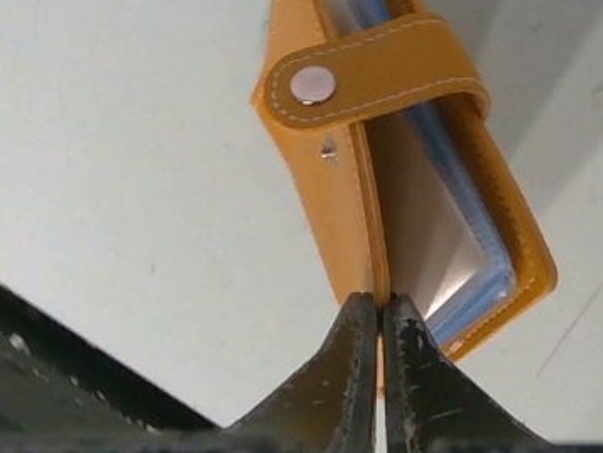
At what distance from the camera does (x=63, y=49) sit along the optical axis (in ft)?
0.928

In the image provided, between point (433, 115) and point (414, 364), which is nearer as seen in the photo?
point (414, 364)

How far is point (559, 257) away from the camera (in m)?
0.219

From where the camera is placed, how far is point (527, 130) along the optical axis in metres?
0.213

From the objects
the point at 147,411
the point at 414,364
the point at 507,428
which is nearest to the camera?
the point at 507,428

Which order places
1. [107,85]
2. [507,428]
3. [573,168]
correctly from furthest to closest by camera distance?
[107,85]
[573,168]
[507,428]

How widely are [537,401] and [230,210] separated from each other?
5.01 inches

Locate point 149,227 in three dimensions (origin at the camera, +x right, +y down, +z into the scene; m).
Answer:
(-0.057, 0.000, 0.289)

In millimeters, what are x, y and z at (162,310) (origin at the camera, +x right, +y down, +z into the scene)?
(-54, 33, 298)

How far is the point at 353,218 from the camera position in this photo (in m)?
0.147

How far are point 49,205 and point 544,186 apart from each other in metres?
0.199

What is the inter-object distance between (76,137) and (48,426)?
139 millimetres

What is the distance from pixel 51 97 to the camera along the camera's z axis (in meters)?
0.292

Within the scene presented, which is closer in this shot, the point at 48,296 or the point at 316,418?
the point at 316,418

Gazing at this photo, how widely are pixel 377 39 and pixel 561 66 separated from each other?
0.081 meters

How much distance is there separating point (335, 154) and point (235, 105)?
107 mm

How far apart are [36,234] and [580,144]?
0.222 m

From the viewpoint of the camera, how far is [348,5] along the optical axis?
17.5 centimetres

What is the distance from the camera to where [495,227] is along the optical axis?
0.148 meters

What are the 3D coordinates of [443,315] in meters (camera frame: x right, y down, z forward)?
(0.030, 0.019, 0.152)

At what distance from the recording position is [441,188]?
15.5 centimetres

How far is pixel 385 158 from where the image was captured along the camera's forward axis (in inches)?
6.40
